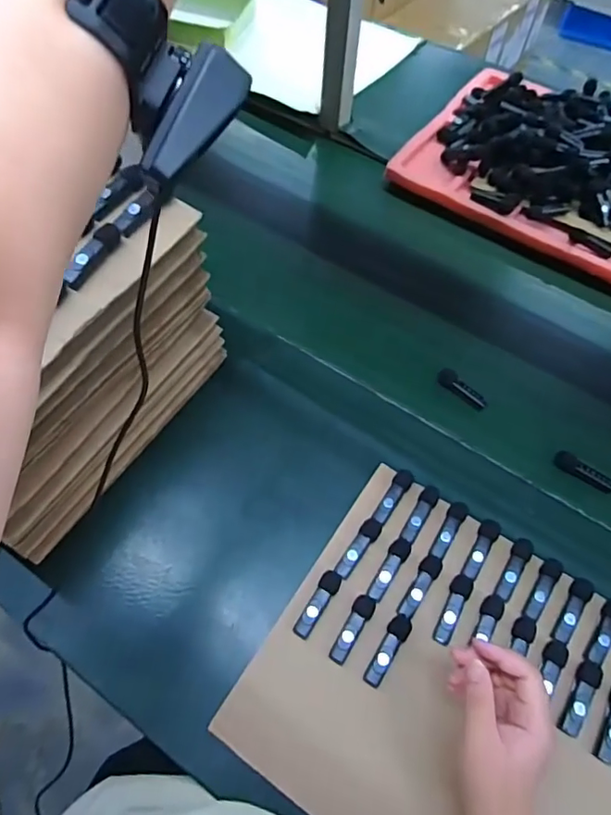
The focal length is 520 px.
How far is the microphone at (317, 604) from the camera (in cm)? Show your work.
Edge pixels: (336, 572), (298, 636)
Actual span parallel to the image plane ≈ 7.0 cm
Span in pixels = √((336 − 298)² + (636 − 572)²) = 74 px
Depth = focal length × actual span / span in pixels = 520 × 7.0 / 74 = 49.2 cm
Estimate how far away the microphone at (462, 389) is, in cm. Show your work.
Edge pixels: (439, 371), (482, 410)
Actual span parallel to the image plane ≈ 6.9 cm
Span in pixels = √((482 − 439)² + (410 − 371)²) = 58 px
Depth = focal length × actual span / span in pixels = 520 × 6.9 / 58 = 61.9 cm
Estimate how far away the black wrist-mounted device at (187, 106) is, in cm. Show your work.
Edge pixels: (225, 51), (142, 173)
Actual span parallel to the image plane ≈ 7.3 cm
Span in pixels = √((225 − 142)² + (173 − 51)²) = 148 px
Depth = focal length × actual span / span in pixels = 520 × 7.3 / 148 = 25.6 cm
